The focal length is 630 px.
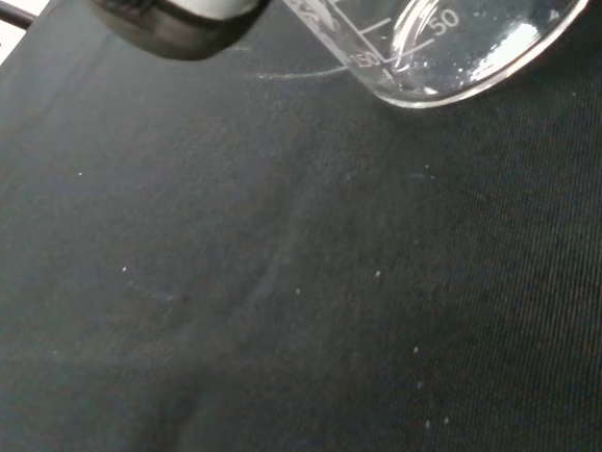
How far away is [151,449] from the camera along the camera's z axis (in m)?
0.143

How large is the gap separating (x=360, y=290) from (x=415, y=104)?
0.167 ft

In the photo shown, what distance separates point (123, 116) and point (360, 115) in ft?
0.518

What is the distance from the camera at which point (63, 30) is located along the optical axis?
1.668ft

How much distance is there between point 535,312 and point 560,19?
6.9 centimetres

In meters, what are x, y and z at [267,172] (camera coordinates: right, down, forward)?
(-0.010, -0.015, 0.182)

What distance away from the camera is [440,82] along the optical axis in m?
0.148

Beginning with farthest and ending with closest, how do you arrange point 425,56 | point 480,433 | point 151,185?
point 151,185 → point 425,56 → point 480,433

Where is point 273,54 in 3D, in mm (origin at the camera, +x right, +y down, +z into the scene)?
(-10, -61, 228)

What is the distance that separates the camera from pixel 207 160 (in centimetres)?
21.1

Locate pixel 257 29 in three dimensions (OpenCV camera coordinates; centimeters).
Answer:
(-1.7, -7.7, 25.2)

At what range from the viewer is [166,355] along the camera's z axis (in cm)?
16.0

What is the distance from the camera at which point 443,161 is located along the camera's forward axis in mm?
138

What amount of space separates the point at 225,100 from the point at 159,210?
1.92 inches

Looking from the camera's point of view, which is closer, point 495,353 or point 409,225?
point 495,353

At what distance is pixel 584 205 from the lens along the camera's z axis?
109 mm

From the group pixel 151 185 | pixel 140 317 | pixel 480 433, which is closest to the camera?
pixel 480 433

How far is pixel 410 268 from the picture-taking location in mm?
125

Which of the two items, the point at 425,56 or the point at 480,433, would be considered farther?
the point at 425,56

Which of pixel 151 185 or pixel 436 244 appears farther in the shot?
pixel 151 185

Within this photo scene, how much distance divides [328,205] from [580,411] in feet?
0.260

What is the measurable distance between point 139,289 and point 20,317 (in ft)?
0.228

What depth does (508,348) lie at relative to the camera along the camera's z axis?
0.102 metres
